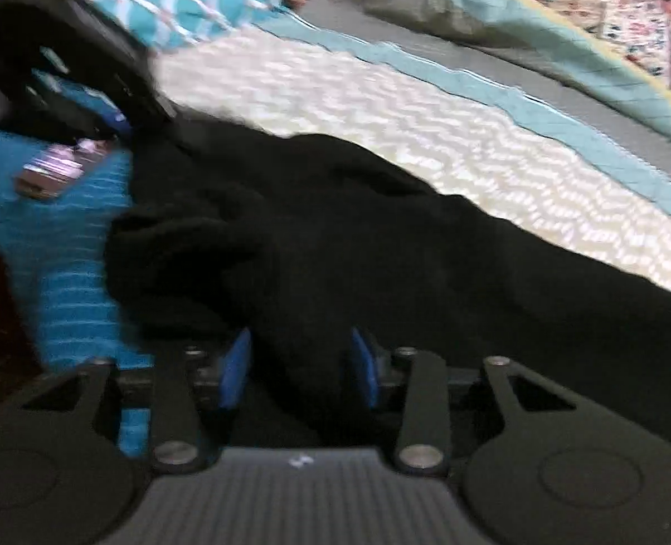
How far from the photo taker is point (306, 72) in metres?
0.548

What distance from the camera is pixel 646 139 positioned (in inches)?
16.49

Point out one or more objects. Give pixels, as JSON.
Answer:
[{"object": "black pants", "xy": [363, 234]}]

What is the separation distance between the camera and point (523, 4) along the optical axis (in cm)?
53.0

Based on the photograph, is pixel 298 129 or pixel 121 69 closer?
pixel 121 69

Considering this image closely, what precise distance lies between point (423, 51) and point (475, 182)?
37.6 centimetres

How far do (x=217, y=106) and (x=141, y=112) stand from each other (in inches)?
13.84

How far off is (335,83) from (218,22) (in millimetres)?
313

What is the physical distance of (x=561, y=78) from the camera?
1.605ft

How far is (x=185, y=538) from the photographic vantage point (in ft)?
0.135

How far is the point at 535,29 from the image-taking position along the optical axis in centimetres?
49.8

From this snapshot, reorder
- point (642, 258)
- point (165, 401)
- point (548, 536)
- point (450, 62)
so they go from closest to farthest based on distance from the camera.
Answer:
point (548, 536) → point (165, 401) → point (642, 258) → point (450, 62)

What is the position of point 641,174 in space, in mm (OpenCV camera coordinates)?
(375, -109, 396)

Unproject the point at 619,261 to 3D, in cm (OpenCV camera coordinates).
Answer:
(25.0, -0.5, 30.4)

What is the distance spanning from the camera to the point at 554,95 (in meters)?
0.497

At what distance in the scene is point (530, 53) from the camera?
511 mm

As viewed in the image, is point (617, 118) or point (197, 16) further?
point (197, 16)

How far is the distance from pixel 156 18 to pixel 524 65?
0.617 m
